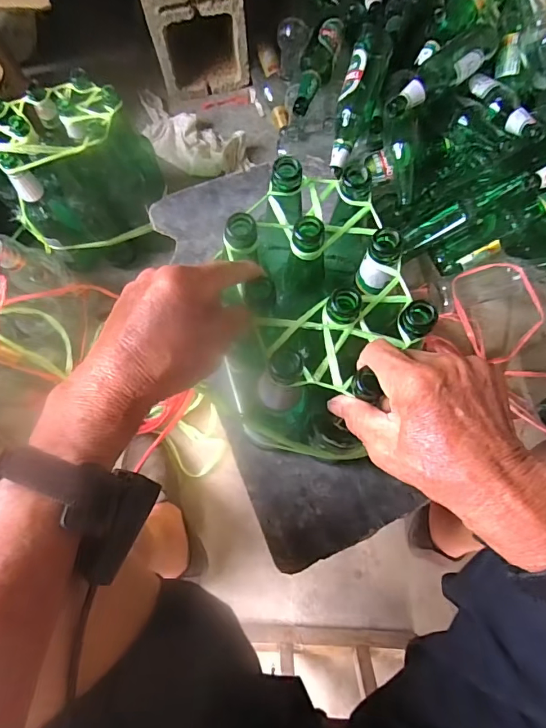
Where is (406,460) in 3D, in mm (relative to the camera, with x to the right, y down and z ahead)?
(86, 63, 288)

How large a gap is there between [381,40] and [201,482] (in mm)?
864

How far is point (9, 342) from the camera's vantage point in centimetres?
62.4

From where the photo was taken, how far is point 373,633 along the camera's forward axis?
0.70m

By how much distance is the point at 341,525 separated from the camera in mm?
552

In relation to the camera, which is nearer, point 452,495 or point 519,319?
point 452,495

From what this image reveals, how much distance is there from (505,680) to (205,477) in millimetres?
538

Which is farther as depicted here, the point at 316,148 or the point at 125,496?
the point at 316,148

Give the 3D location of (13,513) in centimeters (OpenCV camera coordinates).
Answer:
(-13.4, 7.7, 22.9)

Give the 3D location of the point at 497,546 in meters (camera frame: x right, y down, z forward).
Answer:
(0.133, 0.107, 0.262)

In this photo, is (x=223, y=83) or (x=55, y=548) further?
(x=223, y=83)

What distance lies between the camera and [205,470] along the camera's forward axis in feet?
2.60

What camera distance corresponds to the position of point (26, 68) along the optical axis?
102.9 cm

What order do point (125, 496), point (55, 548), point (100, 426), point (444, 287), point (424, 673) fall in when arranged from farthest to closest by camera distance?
point (444, 287) → point (424, 673) → point (125, 496) → point (100, 426) → point (55, 548)

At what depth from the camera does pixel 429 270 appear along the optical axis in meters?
0.88

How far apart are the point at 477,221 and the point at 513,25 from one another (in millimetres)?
388

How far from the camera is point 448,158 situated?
2.873 feet

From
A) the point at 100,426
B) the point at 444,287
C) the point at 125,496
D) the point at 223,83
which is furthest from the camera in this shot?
the point at 223,83

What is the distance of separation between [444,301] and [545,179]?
246mm

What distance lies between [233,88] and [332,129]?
0.31 metres

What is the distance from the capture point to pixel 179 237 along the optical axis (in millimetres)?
669

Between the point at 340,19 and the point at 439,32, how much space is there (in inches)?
7.78

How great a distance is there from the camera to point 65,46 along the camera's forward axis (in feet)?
3.40
